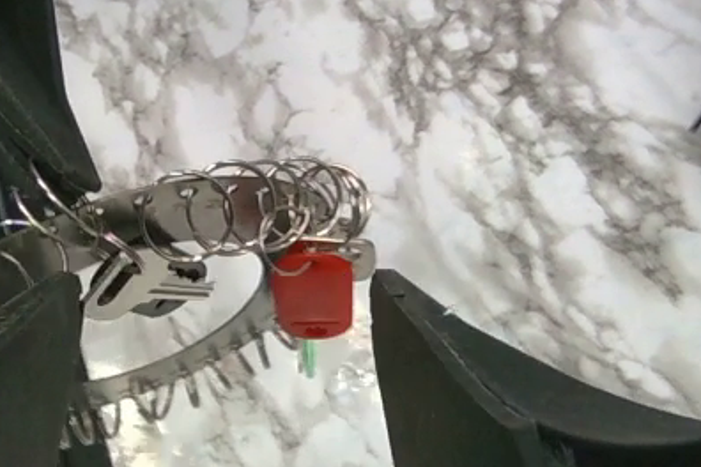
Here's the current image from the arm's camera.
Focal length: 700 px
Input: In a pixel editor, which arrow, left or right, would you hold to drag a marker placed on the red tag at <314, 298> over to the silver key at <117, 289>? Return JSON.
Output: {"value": "left"}
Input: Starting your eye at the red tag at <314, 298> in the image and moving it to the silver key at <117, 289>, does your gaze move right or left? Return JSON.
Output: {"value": "left"}
